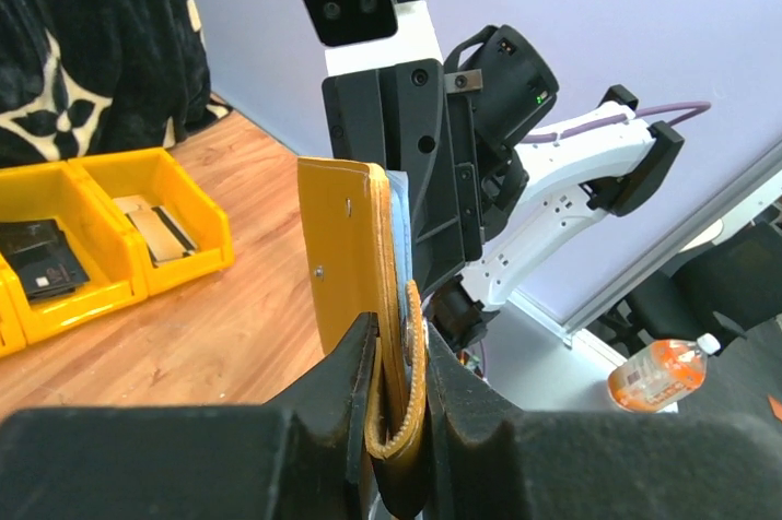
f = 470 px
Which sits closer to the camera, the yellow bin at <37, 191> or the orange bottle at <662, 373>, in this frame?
yellow bin

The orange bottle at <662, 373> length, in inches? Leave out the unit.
8.1

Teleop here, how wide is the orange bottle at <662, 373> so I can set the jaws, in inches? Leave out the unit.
4.1

